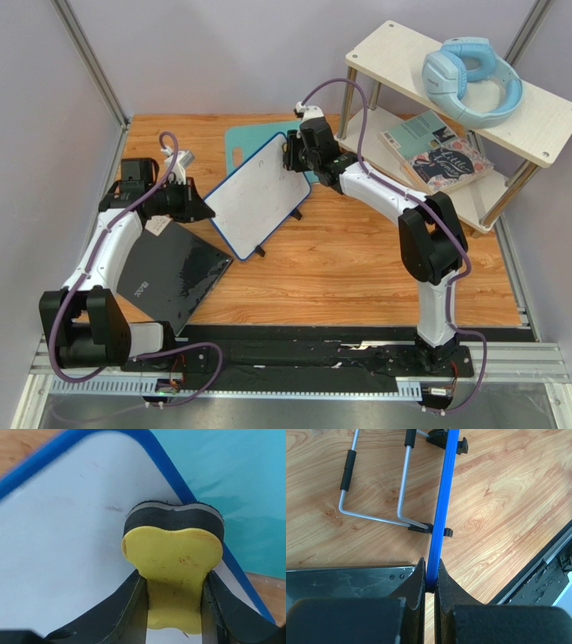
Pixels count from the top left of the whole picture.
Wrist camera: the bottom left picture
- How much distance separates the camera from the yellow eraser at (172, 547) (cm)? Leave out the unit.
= 11.2
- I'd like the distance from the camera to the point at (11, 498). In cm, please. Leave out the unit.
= 12.7
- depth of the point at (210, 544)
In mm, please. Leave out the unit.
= 109
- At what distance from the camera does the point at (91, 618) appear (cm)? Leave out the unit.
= 9.0
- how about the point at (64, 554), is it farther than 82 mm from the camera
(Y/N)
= Y
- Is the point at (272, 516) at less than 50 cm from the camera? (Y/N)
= Y
